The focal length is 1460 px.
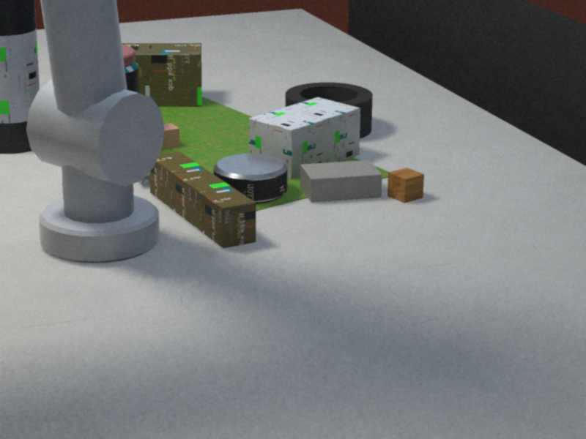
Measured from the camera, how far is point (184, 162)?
1.65m

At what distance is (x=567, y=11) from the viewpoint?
5.40m

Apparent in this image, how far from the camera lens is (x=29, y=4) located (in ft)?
5.80

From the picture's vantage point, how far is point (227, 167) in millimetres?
1662

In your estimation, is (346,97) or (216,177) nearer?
(216,177)

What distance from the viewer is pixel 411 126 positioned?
6.363 ft

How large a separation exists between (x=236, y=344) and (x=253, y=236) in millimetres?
243

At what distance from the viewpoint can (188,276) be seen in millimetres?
1457

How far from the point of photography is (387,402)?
1213 millimetres

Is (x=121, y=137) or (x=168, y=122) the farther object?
(x=168, y=122)

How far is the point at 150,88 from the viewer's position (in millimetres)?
1997

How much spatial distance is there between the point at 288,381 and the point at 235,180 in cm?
43.7

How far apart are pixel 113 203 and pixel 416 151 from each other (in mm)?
490

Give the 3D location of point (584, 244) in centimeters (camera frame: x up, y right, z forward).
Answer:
(-2.7, 30.9, 154.8)

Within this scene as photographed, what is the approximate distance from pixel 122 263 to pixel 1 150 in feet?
1.30

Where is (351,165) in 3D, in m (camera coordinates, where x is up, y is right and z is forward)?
(0.062, 0.068, 1.693)

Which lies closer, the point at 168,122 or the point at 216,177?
the point at 216,177

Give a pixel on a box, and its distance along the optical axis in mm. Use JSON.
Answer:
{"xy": [307, 133], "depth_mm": 1731}
